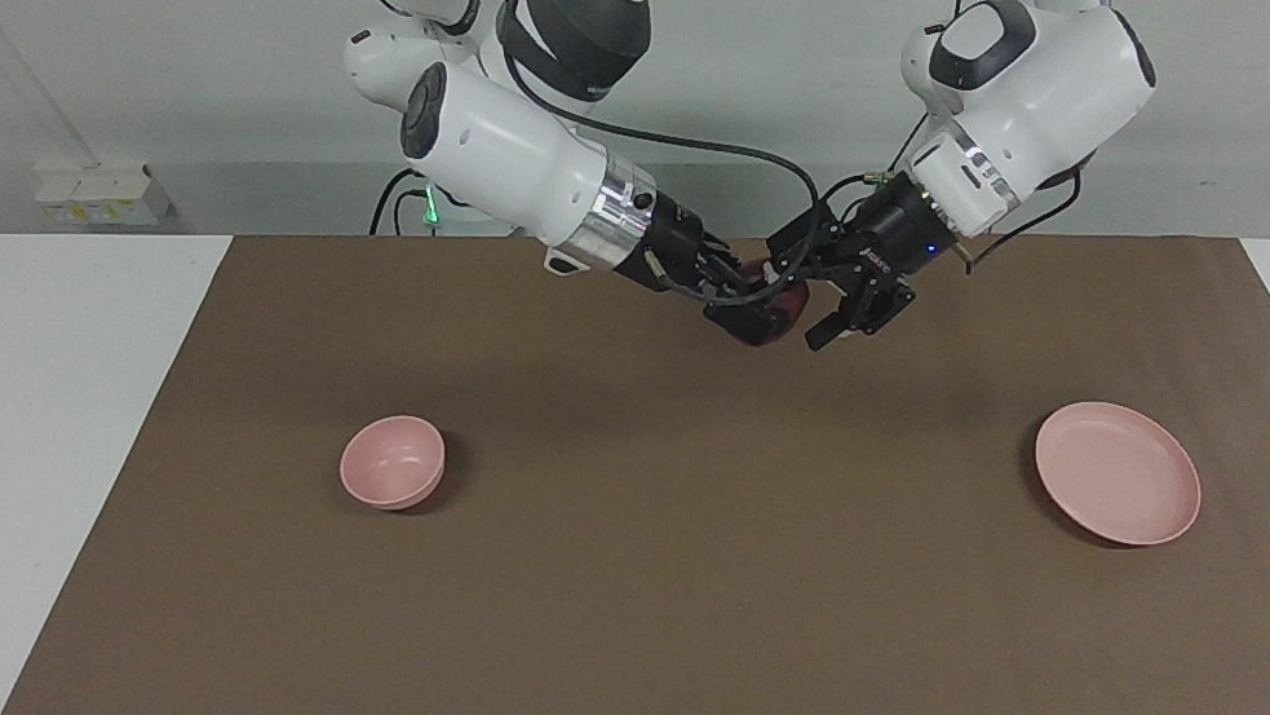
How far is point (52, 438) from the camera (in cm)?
100.7
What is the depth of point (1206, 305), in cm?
116.9
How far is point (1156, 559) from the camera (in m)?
0.932
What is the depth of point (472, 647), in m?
0.864
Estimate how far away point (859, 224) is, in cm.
63.8
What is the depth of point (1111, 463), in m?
0.996
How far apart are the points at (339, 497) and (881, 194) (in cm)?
72.4
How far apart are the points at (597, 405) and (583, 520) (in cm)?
16.8
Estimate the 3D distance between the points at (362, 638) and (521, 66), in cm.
63.0
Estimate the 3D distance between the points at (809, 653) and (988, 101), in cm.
58.0
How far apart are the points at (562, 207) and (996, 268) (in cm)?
83.9
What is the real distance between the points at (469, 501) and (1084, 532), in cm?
74.0
